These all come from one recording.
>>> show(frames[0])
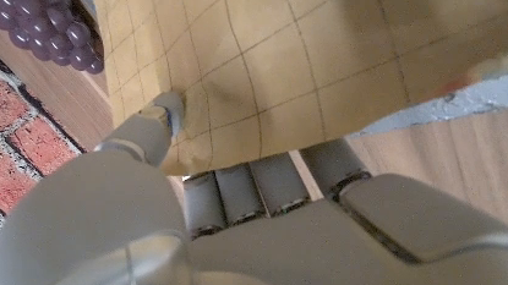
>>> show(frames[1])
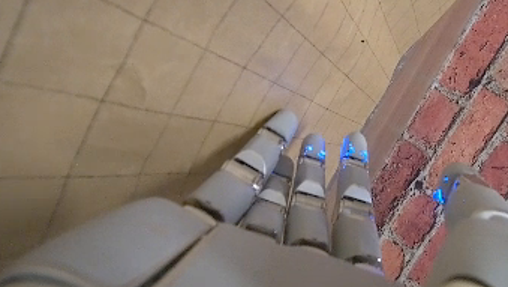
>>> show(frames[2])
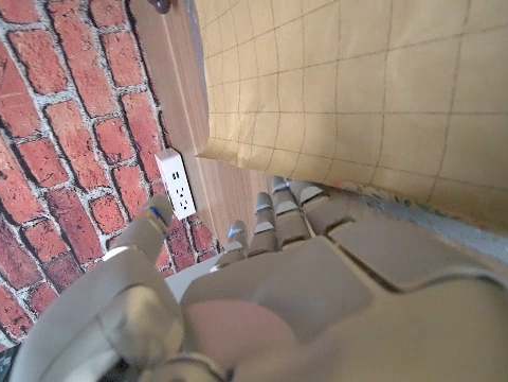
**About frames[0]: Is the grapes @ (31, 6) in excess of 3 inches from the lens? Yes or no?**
Yes

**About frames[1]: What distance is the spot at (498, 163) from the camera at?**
Approximately 18.6 inches

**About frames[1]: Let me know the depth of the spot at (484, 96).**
Approximately 19.6 inches

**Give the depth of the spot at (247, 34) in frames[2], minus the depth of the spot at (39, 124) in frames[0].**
-7.5 inches

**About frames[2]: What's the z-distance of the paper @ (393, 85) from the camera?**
Approximately 4.8 inches

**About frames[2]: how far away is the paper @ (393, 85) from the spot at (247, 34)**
Approximately 4.7 inches

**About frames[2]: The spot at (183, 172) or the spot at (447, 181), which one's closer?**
The spot at (447, 181)

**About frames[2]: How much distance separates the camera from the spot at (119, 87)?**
Approximately 17.7 inches

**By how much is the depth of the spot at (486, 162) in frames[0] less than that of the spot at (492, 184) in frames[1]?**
11.3 inches

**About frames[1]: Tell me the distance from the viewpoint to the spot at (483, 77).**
Approximately 19.8 inches

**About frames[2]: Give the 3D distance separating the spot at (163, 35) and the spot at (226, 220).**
Approximately 11.0 inches

